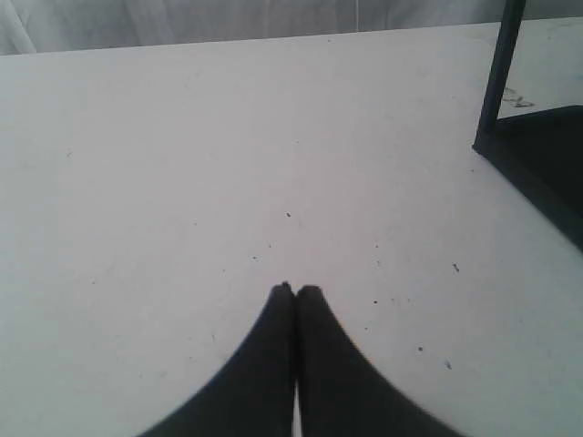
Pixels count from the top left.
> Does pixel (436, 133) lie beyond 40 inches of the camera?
no
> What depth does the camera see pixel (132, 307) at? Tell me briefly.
Depth: 13 inches.
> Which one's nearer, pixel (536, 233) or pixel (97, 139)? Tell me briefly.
Pretty sure it's pixel (536, 233).
